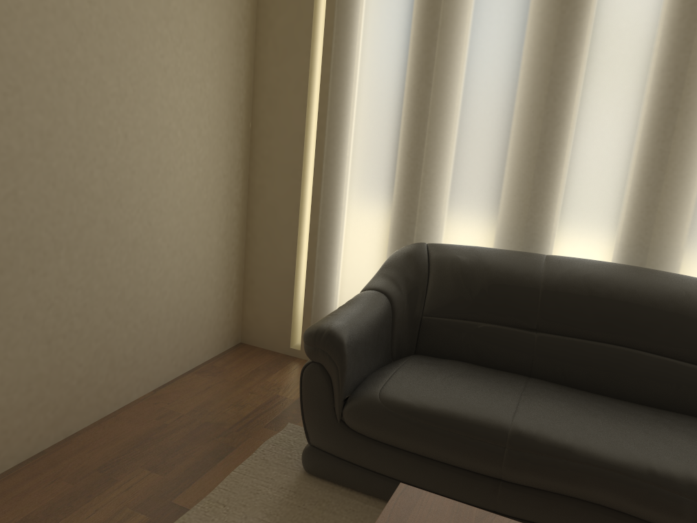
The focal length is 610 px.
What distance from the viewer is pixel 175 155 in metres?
2.94

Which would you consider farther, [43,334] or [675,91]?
[675,91]

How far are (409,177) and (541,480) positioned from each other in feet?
5.34

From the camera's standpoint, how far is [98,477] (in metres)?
2.37

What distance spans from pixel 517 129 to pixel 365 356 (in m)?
1.31

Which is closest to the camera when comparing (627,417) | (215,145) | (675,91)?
(627,417)

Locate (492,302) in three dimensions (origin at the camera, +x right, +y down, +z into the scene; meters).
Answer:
(0.63, 0.18, 2.66)

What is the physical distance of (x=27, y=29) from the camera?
6.94 ft

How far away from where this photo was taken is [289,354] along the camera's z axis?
3.68m

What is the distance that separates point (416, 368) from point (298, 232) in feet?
4.20

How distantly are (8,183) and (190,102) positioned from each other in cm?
105

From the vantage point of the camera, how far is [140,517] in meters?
2.17

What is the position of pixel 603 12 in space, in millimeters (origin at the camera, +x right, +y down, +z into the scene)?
(1108, -1080, 2652)

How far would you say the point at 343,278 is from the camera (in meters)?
3.41

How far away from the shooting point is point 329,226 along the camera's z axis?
11.1ft

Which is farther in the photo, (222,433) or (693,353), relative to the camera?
(222,433)

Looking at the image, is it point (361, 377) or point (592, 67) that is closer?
point (361, 377)

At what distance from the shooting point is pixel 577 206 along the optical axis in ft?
9.33

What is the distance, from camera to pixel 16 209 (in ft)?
7.21

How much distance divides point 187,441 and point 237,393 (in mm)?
500

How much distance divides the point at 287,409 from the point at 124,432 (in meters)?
0.77

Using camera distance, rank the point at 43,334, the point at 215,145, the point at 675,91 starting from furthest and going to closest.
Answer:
the point at 215,145
the point at 675,91
the point at 43,334

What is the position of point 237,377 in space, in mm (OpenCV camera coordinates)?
(-608, 632, 3325)
